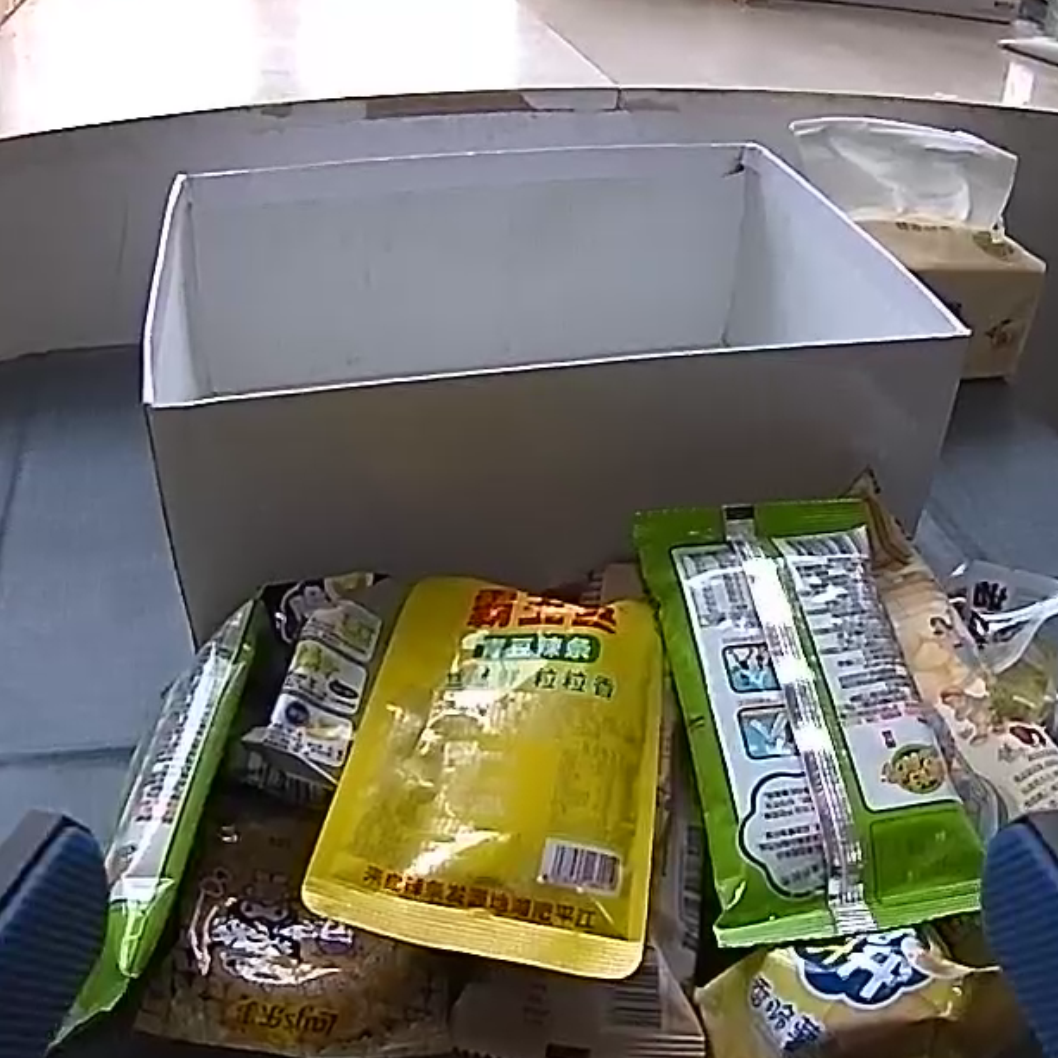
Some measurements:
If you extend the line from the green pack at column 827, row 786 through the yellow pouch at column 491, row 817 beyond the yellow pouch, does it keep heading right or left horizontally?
left
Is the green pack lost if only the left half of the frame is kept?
yes
